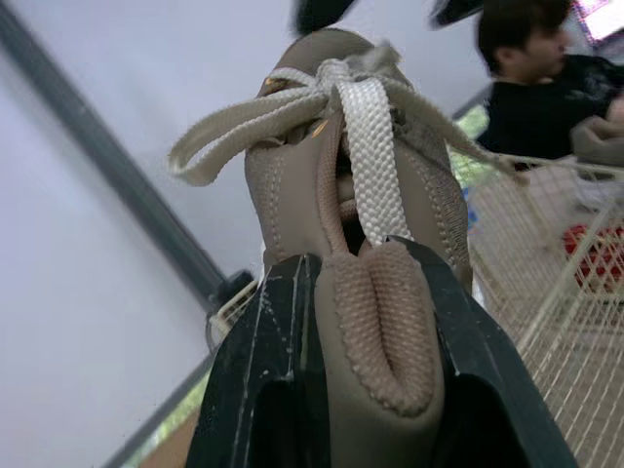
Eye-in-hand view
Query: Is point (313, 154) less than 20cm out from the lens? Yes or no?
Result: Yes.
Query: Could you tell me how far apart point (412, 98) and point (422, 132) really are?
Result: 1cm.
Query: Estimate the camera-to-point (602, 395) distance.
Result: 28cm.
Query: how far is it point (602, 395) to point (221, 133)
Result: 31cm.
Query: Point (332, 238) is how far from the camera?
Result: 9cm.
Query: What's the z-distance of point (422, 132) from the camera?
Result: 11cm.
